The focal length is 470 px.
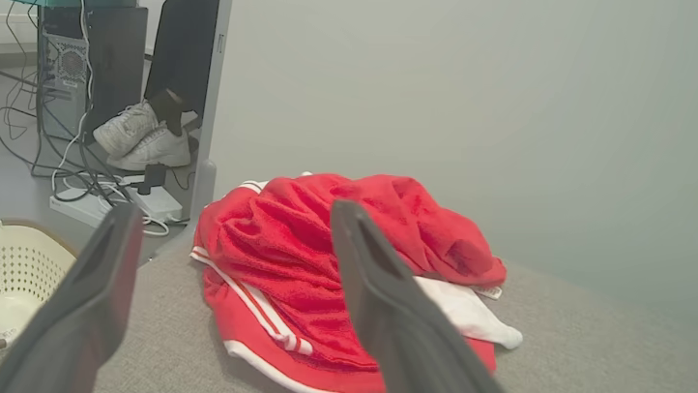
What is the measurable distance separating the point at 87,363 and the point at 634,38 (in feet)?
2.693

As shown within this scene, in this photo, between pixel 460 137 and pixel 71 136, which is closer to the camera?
pixel 460 137

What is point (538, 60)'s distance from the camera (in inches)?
30.08

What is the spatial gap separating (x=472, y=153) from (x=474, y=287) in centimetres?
39.6

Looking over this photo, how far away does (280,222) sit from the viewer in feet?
1.195

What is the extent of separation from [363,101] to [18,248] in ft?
2.166

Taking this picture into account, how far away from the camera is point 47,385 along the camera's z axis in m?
0.059

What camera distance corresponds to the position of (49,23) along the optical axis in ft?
4.310

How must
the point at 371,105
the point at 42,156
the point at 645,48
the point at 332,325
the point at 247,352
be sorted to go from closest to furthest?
1. the point at 247,352
2. the point at 332,325
3. the point at 645,48
4. the point at 371,105
5. the point at 42,156

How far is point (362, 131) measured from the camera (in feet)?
2.849

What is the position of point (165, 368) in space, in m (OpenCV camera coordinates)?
(-0.120, 0.115, 0.300)

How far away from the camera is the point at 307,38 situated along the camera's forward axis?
2.776ft

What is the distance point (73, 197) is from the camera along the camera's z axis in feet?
3.663

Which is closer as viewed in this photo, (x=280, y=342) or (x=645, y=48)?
(x=280, y=342)

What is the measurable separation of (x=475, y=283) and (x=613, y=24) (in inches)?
19.36

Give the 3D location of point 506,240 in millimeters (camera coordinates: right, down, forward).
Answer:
(252, 71, 850)

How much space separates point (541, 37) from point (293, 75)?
398mm

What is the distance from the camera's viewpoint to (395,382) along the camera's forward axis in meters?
0.078

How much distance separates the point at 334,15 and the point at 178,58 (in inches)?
31.40

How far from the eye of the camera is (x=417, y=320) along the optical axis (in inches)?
3.07

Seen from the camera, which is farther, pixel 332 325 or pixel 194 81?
pixel 194 81

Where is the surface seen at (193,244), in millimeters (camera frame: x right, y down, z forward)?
(-146, 46, 435)

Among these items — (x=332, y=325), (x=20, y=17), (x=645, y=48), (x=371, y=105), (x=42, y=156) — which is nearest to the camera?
(x=332, y=325)
